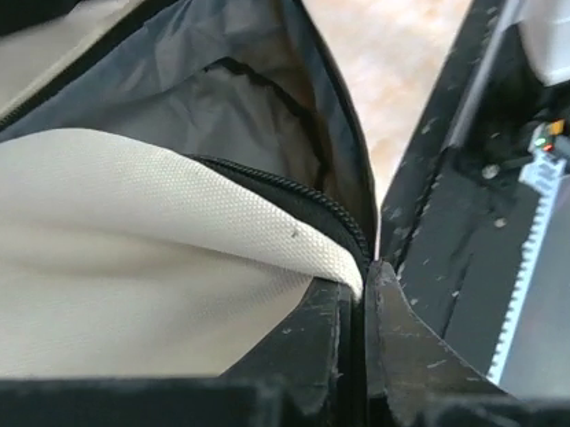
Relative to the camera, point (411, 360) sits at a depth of 8 cm.
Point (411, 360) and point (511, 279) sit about 51 cm from each other.
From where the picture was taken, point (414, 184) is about 57 cm away.
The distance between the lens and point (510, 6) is 65 cm.
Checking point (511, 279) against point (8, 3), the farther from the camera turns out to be point (511, 279).
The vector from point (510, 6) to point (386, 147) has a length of 26 cm.
